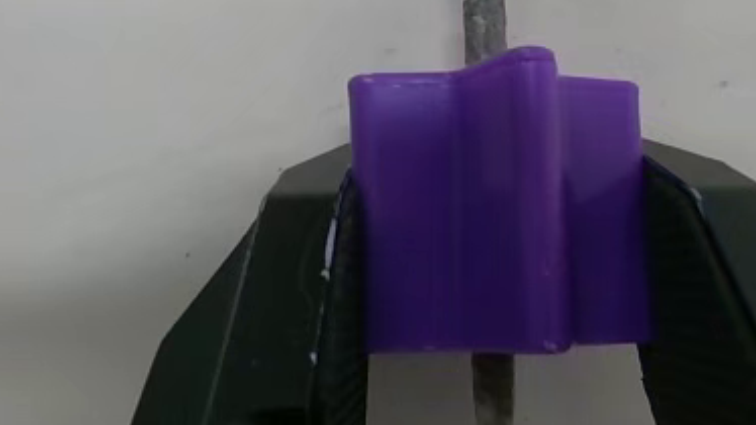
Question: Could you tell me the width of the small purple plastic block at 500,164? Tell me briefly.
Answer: My estimate is 0.029 meters.

